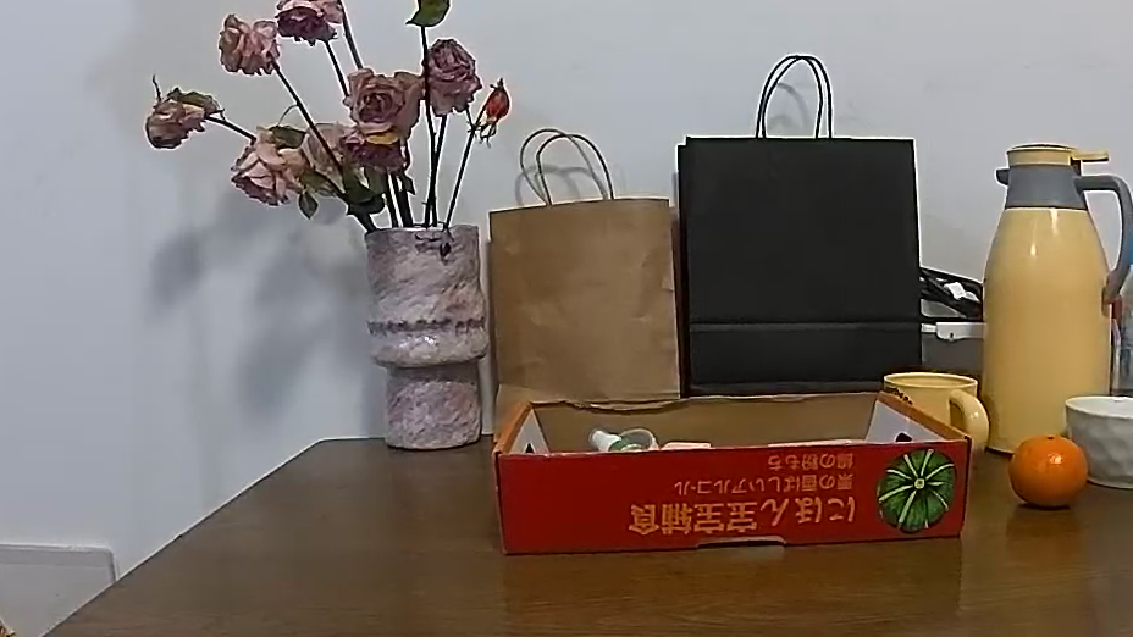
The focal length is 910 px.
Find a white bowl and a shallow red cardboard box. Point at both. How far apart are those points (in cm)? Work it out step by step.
White bowl: at (1131, 441), depth ≈ 68.4 cm
Shallow red cardboard box: at (799, 467), depth ≈ 60.0 cm
Offset across the image ≈ 32.5 cm
Depth offset = 68.4 - 60.0 = 8.4 cm
Total distance = sqrt(offset across the image^2 + depth offset^2) = sqrt(32.5^2 + 8.4^2) = 33.6 cm
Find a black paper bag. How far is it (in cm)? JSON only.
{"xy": [799, 237], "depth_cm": 93.1}
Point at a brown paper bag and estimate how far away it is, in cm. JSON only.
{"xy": [581, 275], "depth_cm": 99.6}
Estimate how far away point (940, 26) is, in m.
0.980
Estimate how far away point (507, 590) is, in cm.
55.8
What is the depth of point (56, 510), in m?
1.142
